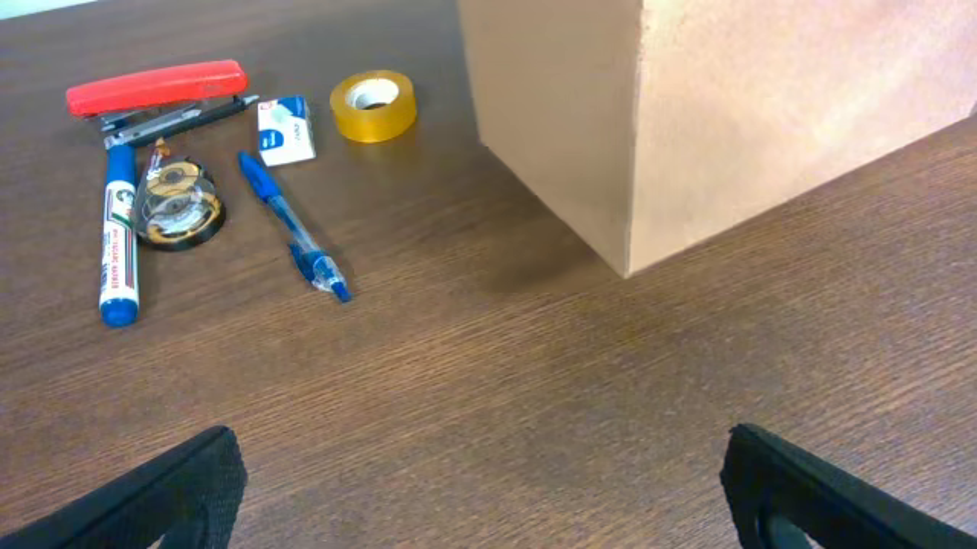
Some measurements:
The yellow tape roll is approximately 5.3cm in width.
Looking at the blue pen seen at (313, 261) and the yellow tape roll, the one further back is the yellow tape roll.
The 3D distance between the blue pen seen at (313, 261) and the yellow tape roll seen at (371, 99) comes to 13.4cm.
